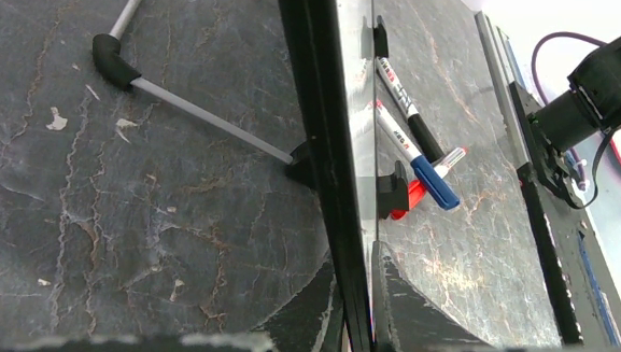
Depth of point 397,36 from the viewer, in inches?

18.1in.

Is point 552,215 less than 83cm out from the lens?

Yes.

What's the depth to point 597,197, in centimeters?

61.6cm.

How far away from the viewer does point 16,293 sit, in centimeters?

14.8cm.

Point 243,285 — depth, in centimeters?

19.5cm.

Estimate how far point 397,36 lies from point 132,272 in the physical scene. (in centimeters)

36.8cm.

